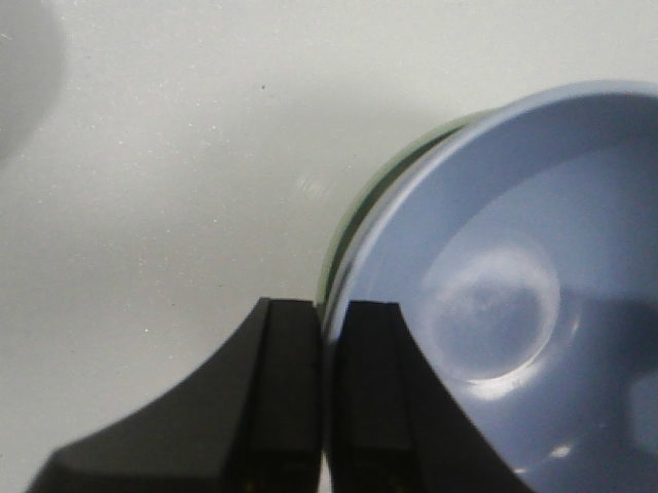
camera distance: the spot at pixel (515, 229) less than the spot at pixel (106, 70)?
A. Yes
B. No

A

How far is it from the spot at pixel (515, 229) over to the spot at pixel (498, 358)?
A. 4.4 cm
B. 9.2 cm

A

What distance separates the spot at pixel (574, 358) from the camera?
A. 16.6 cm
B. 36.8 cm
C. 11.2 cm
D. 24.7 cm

A

